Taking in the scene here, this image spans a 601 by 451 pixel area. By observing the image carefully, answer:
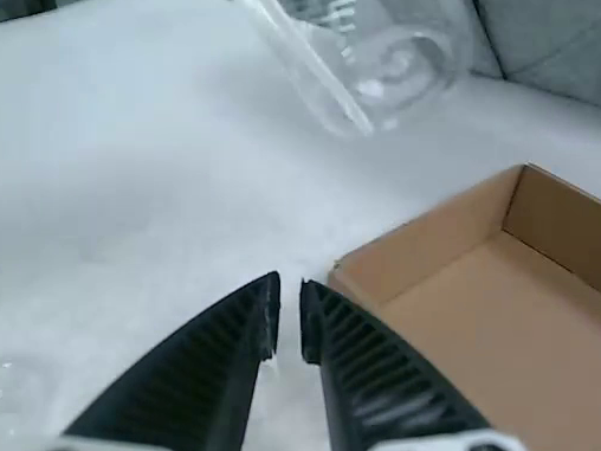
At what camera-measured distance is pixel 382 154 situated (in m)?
0.42

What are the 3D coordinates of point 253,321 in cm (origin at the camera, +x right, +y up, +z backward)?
(-1.0, -2.1, -11.7)

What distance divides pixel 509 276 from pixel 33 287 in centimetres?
27.8

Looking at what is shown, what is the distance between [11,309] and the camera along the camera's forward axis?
30.1cm

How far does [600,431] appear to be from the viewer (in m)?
0.24

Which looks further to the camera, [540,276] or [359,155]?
[359,155]

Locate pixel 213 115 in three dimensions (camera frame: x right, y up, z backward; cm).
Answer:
(-7.6, 9.6, -46.7)

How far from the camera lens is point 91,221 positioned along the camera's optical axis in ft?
1.17

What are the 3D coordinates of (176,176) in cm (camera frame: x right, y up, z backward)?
(-9.2, 3.6, -39.8)

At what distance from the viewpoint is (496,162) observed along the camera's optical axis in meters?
0.41

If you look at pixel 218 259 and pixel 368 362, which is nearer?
pixel 368 362

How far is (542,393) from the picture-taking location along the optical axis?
10.23 inches

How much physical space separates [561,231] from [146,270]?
9.60 inches

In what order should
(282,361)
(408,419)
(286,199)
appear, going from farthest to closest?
(286,199), (282,361), (408,419)

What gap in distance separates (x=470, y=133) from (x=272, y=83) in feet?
0.63

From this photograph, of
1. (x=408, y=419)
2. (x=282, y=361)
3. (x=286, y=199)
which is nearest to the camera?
(x=408, y=419)

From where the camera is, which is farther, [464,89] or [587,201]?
[464,89]

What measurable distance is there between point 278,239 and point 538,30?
22.4 cm

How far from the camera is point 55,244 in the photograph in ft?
1.12

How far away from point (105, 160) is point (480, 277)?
286 millimetres

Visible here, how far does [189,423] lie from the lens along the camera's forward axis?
8.8 cm

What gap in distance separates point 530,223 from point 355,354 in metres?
0.25

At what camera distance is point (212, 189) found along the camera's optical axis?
0.39 meters
